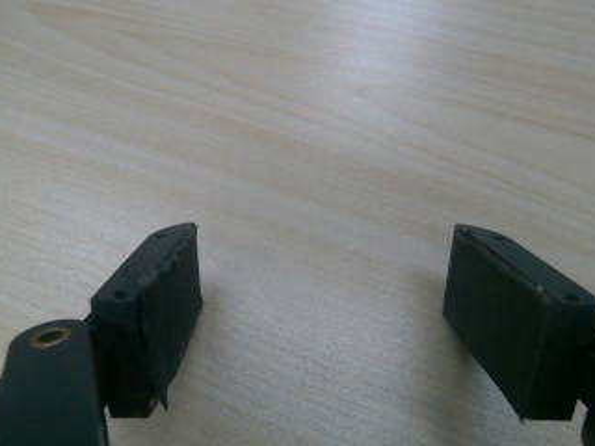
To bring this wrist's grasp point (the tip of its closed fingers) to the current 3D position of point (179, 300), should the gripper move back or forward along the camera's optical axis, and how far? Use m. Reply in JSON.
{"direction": "back", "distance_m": 0.032}

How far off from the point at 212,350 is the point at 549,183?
0.123m

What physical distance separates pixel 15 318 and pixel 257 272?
70 mm

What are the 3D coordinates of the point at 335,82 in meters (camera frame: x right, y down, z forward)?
(0.015, -0.055, 0.159)

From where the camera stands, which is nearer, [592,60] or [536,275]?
[536,275]

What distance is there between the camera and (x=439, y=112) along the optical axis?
0.502 feet

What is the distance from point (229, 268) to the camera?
0.397 feet

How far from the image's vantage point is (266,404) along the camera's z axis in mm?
104

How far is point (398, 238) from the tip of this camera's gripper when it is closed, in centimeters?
3.0

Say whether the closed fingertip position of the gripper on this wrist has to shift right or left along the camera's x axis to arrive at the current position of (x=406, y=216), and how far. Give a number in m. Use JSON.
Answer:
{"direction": "right", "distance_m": 0.029}

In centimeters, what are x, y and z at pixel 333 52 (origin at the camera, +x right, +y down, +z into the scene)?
(1.5, -7.0, 16.7)

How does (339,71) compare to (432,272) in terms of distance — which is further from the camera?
(339,71)

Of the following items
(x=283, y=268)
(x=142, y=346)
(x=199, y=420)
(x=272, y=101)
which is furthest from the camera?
(x=272, y=101)

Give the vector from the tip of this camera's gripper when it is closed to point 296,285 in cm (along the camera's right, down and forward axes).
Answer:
(-0.6, 1.2, 0.7)

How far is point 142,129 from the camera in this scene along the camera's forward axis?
0.145 m

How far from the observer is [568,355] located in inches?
2.60

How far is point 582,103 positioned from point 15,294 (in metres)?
0.208

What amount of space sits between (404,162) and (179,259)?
9.1 centimetres

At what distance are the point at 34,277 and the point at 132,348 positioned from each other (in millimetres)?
74

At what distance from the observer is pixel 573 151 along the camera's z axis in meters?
0.146

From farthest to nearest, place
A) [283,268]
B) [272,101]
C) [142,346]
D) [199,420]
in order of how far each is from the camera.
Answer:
[272,101], [283,268], [199,420], [142,346]

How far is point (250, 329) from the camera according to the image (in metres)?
0.113

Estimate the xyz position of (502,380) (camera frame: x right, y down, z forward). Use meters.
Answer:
(0.038, 0.029, 0.076)

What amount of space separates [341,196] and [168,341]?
7.7 centimetres

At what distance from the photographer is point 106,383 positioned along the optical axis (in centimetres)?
6.5

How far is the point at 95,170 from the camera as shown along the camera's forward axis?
0.136 m

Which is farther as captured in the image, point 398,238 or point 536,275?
point 398,238
